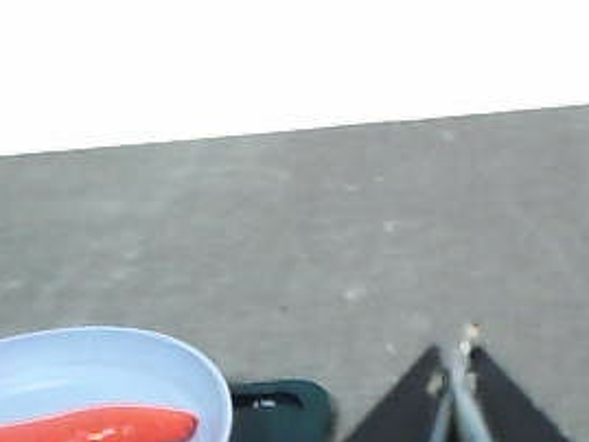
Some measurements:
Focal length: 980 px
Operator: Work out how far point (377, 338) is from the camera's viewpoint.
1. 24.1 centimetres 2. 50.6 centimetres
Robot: 2.
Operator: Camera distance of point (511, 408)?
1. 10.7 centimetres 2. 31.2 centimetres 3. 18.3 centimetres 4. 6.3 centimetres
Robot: 1.
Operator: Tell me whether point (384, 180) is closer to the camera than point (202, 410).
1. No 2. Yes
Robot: 1.
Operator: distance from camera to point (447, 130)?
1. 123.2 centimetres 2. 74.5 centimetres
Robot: 2.
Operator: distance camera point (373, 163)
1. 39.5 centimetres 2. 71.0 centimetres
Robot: 2.
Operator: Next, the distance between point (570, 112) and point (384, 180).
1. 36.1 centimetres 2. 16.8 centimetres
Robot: 2.
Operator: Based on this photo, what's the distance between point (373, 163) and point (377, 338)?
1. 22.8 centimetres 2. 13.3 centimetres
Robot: 1.
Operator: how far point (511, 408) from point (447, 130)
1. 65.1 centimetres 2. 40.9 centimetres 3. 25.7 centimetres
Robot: 1.
